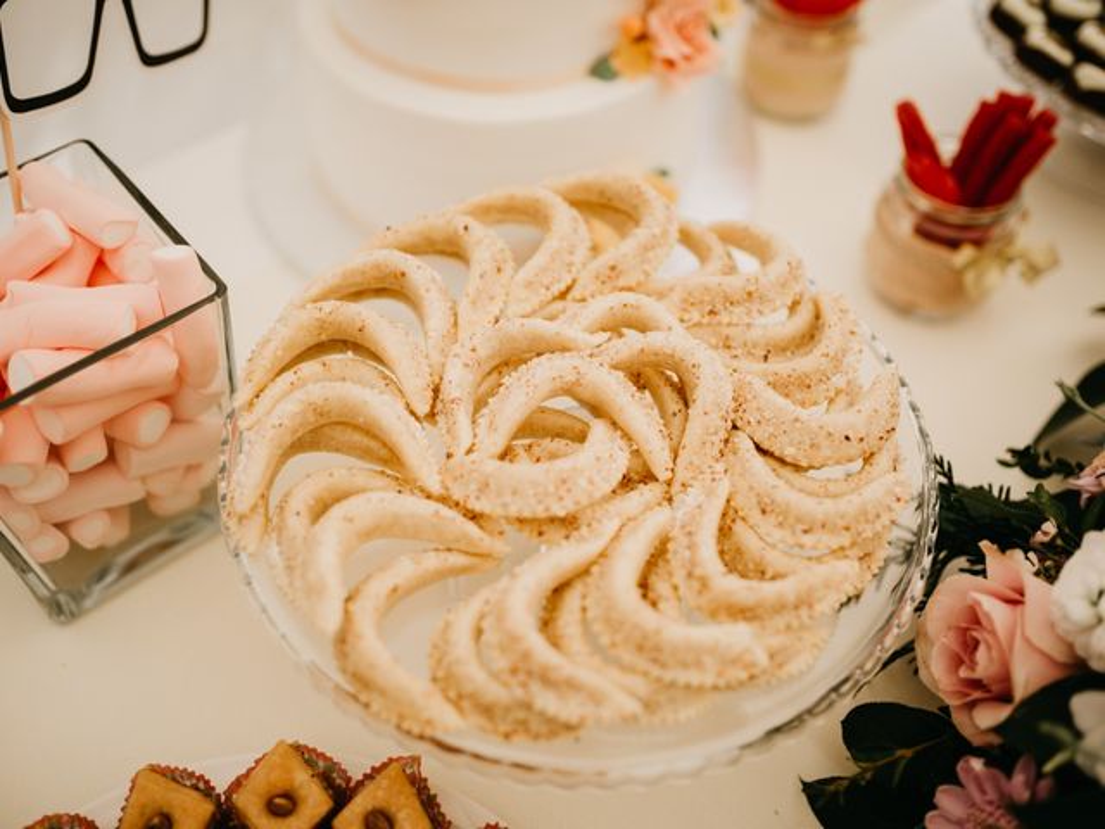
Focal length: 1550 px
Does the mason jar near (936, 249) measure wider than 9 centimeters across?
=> no
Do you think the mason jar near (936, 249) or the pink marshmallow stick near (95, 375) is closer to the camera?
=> The pink marshmallow stick, it seems.
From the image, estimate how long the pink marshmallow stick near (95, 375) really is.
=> Somewhere around 7.3 centimeters.
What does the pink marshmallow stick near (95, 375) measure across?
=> Best guess: 2.0 centimeters.
